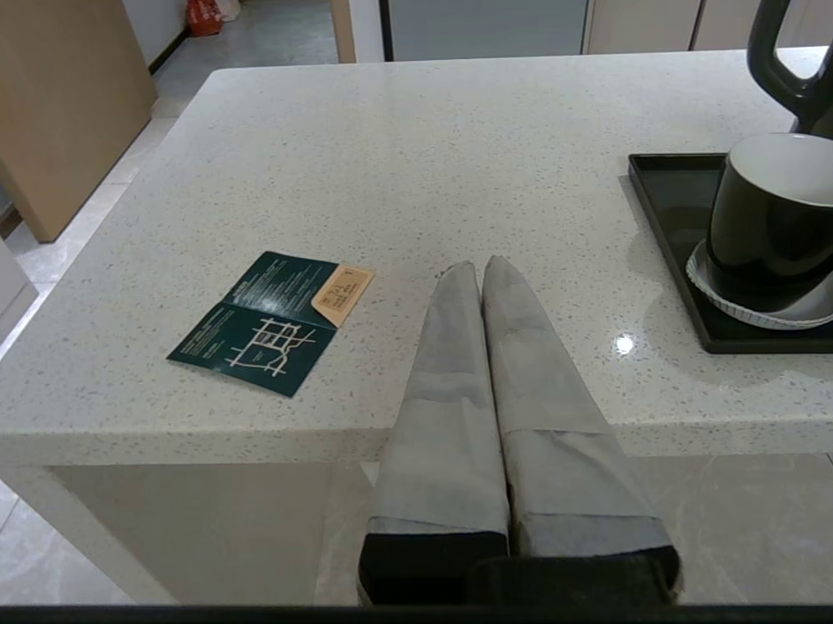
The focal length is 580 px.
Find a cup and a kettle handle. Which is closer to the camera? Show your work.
Cup: pixel (776, 210), depth: about 33.2 cm
Kettle handle: pixel (789, 88), depth: about 42.2 cm
Compare the depths: 33.2 < 42.2
Answer: cup
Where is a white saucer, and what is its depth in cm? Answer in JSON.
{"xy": [816, 309], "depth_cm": 38.5}
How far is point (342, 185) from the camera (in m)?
0.549
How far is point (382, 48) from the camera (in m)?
1.759
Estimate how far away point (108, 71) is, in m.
2.323
